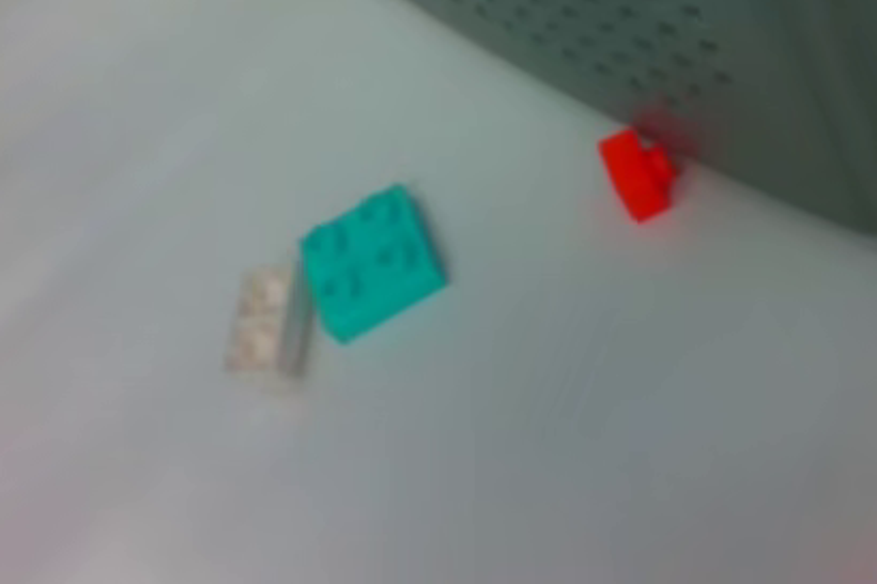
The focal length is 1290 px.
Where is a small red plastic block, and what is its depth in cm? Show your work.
Pixel: (640, 170)
Opposite edges: (622, 130), (662, 211)
Size in the image = sqrt((662 - 622)^2 + (211 - 130)^2) = 90 px
Physical size ≈ 2.1 cm
Distance from the camera = focal length * physical size / size in the image = 1290 * 2.1 / 90 = 30.1 cm
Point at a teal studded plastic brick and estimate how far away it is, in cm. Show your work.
Pixel: (368, 264)
Opposite edges: (312, 295), (426, 231)
Size in the image = sqrt((426 - 312)^2 + (295 - 231)^2) = 131 px
Physical size ≈ 3.3 cm
Distance from the camera = focal length * physical size / size in the image = 1290 * 3.3 / 131 = 32.5 cm
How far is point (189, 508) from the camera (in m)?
0.318
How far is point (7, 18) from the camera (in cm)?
47.0
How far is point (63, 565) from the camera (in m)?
0.324
